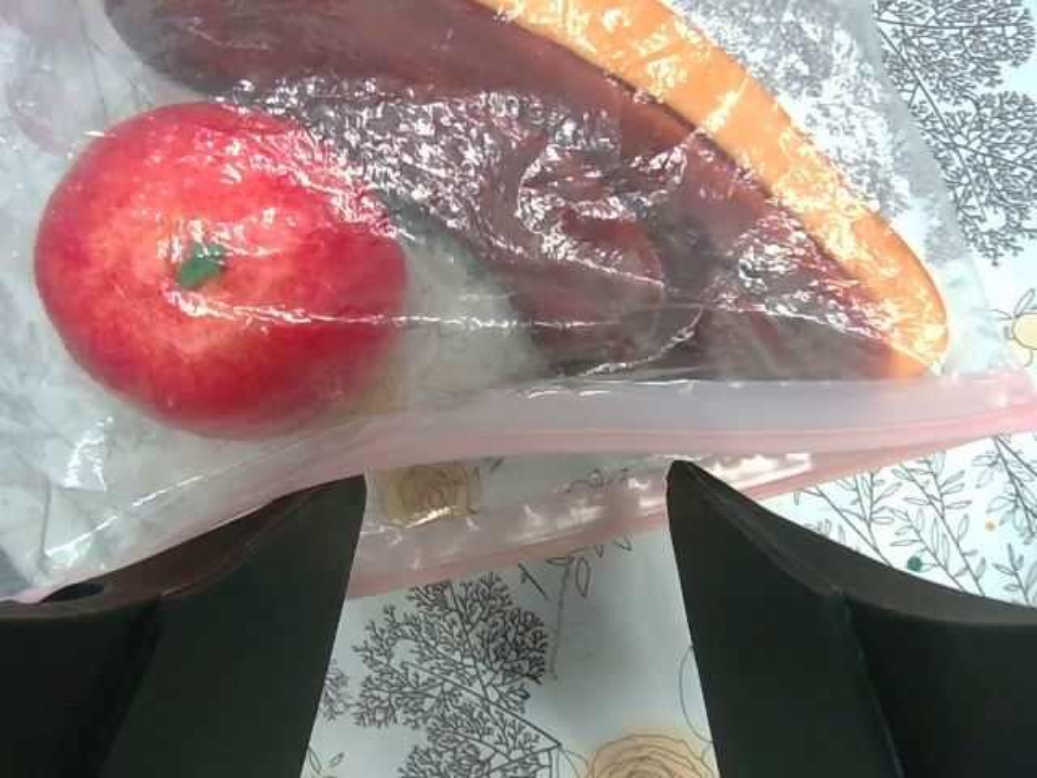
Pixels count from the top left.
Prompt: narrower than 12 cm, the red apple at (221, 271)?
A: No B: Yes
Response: B

